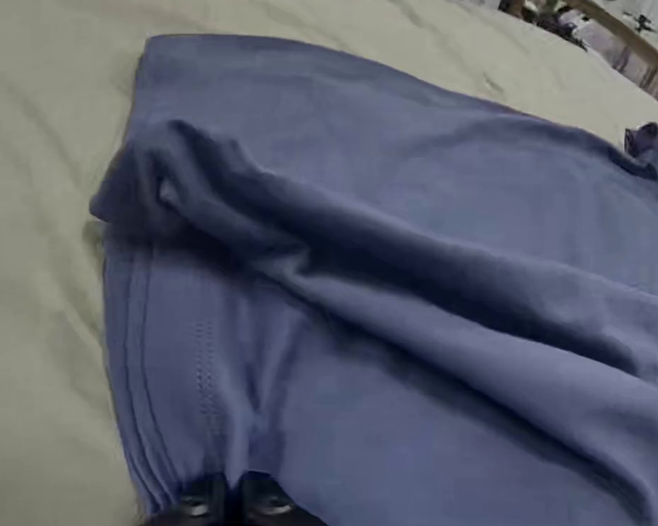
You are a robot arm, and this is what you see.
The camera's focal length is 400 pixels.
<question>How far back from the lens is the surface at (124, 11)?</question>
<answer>Maybe 0.266 m.</answer>
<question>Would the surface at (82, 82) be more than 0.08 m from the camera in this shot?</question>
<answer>yes</answer>
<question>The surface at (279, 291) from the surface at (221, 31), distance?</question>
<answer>roughly 0.225 m</answer>
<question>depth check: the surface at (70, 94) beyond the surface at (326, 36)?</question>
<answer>no</answer>
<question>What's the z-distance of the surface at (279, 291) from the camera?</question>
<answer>0.142 m from the camera.</answer>
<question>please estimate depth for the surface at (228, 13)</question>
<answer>Maybe 0.297 m.</answer>
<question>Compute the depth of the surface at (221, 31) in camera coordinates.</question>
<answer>It's roughly 0.263 m from the lens.</answer>
